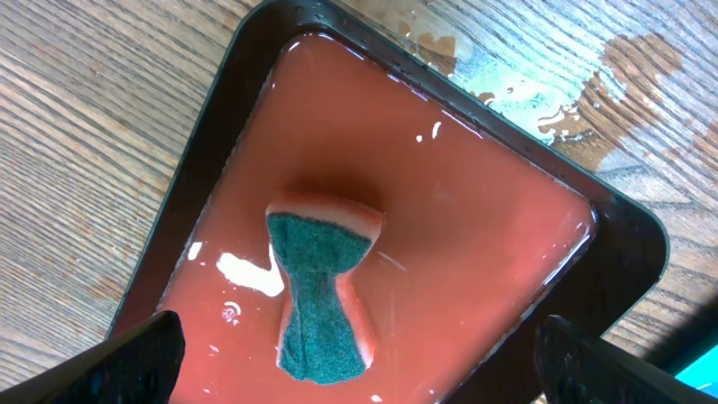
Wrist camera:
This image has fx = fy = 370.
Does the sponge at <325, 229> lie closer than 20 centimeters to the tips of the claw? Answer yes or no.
yes
